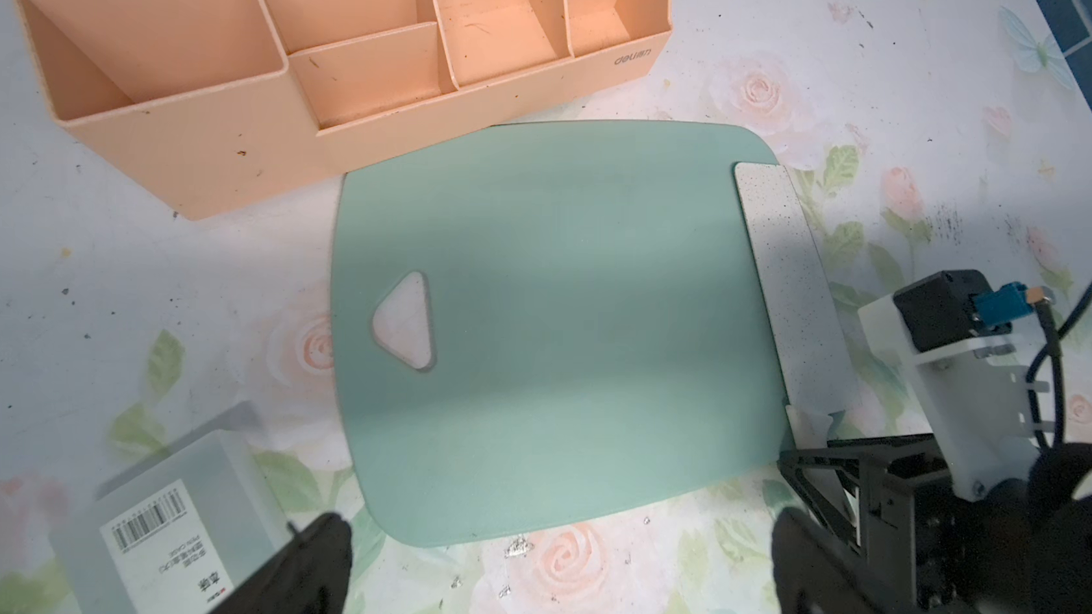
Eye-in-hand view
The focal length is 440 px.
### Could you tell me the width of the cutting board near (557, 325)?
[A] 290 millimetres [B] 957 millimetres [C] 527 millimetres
A

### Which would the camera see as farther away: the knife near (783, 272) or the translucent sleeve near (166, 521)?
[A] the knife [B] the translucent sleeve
A

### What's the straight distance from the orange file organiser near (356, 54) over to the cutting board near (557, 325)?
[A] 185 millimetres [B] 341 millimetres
A

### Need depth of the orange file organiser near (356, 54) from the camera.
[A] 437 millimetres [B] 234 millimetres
B

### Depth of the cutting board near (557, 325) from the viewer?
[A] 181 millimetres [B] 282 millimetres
B

